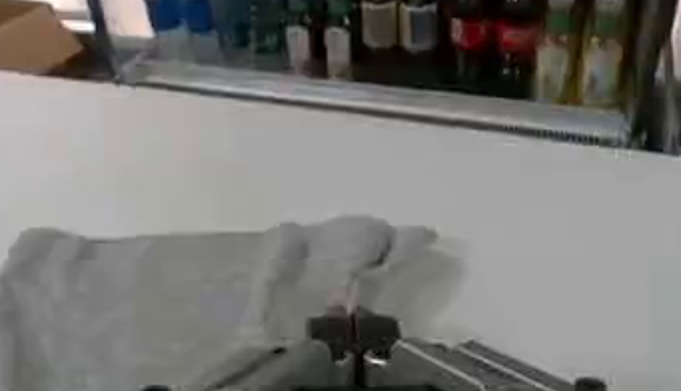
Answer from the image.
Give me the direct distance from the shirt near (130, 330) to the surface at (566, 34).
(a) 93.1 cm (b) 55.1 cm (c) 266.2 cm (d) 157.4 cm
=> a
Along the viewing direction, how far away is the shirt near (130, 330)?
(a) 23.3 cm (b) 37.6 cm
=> a
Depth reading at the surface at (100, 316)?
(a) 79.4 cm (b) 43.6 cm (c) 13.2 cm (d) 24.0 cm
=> d
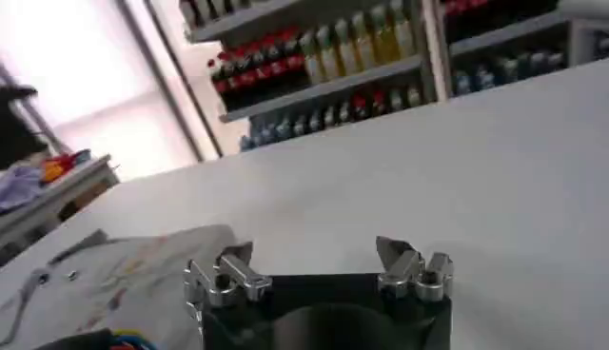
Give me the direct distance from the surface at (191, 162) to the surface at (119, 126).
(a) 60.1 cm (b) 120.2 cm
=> a
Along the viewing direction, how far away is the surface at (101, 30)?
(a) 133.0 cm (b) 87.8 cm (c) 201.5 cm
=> c
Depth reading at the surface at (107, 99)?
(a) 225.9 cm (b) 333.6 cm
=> a
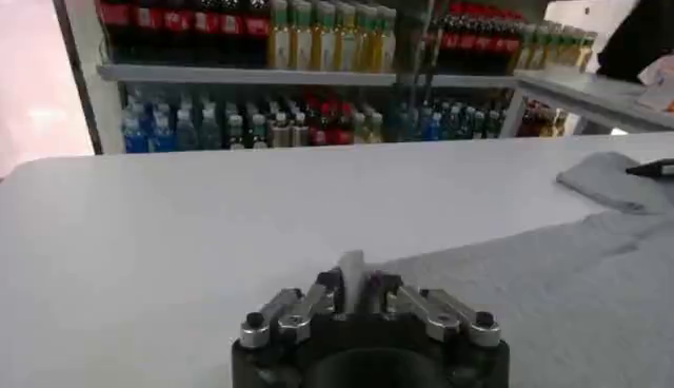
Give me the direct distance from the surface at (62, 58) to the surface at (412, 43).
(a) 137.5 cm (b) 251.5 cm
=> a
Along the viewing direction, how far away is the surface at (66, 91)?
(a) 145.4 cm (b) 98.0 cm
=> a
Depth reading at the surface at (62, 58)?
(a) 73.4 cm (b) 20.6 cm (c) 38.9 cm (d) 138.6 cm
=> d
